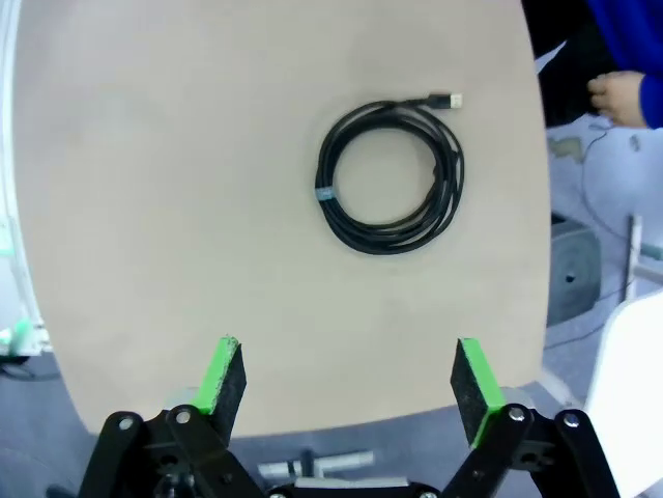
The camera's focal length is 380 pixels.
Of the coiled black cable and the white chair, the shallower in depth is the coiled black cable.
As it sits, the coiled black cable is 1.8 centimeters tall.
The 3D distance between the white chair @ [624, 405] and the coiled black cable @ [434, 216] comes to 51.2 centimeters.
